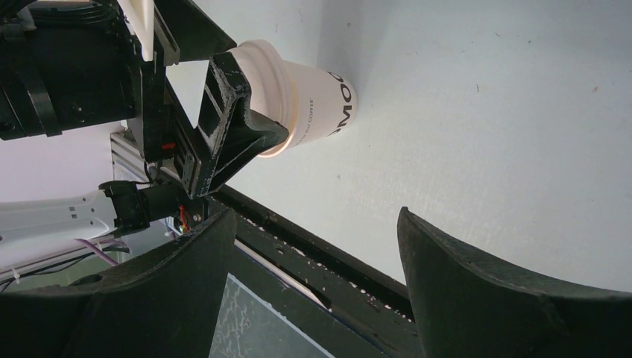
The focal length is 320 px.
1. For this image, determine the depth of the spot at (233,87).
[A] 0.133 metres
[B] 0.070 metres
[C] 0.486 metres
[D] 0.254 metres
A
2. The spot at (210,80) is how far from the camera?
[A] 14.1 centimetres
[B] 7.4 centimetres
A
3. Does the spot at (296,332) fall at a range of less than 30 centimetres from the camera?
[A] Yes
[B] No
B
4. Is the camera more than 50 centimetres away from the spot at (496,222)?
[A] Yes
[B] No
B
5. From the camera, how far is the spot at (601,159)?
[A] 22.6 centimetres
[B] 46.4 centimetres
A
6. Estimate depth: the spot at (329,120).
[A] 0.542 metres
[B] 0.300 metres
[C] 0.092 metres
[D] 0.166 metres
B
